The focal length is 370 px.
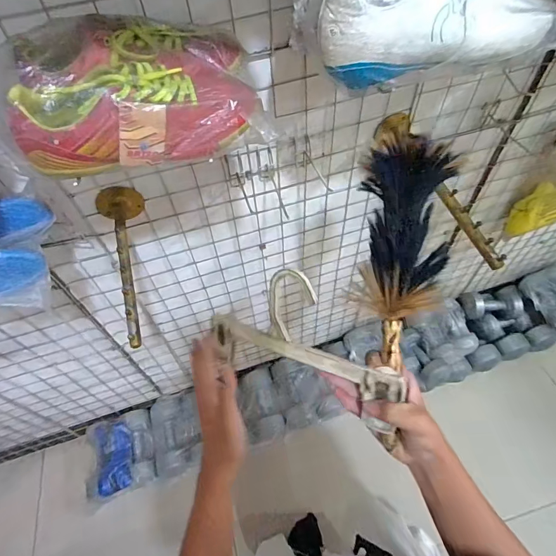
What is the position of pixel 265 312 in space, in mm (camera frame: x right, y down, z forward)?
(-39, 84, 1053)

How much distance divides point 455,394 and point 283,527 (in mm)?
1078

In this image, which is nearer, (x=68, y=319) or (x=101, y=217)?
(x=101, y=217)

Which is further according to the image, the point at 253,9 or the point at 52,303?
the point at 52,303

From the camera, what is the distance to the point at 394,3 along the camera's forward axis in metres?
0.315

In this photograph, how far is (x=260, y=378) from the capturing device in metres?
1.325

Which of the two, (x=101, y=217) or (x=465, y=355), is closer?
(x=101, y=217)

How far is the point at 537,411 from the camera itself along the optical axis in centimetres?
156.4

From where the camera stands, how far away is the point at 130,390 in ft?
3.960

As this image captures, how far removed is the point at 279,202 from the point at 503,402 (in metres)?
1.503

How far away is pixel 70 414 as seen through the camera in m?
1.218

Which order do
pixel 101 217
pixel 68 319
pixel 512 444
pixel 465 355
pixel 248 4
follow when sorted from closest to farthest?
pixel 248 4 < pixel 101 217 < pixel 68 319 < pixel 465 355 < pixel 512 444

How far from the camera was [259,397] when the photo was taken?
132.0 cm

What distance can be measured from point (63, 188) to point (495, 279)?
1.456m

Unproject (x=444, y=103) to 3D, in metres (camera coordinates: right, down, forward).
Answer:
(0.295, -0.315, 0.634)

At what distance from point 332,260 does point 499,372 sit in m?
1.131

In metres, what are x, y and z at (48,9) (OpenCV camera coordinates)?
(-0.245, -0.288, 0.350)

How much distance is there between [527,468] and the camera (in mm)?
1725

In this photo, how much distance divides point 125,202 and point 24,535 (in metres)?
1.256

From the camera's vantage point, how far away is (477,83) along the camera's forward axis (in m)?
0.612

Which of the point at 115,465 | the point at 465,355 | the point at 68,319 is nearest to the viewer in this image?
the point at 68,319

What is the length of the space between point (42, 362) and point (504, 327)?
1.461 m

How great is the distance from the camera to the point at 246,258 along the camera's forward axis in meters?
0.839
